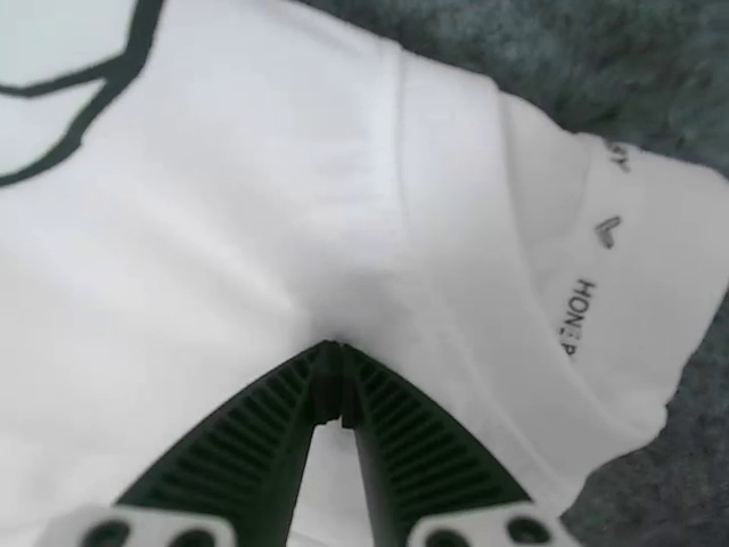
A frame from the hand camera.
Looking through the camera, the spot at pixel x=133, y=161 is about 135 millimetres away.
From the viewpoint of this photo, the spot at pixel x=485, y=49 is 114 millimetres away.
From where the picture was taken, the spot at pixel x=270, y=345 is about 145 millimetres away.
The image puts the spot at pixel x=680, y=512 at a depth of 145 millimetres.
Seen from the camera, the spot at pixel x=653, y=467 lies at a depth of 141 millimetres.
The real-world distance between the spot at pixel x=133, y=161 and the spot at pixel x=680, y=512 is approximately 179 millimetres.
